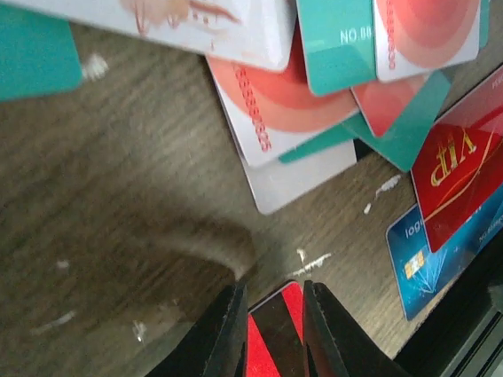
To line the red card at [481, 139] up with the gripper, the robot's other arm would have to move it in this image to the left.
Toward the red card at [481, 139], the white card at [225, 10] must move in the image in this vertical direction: down.
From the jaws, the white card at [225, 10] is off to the left as seen in the photo.
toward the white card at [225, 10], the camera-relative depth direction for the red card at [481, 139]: closer
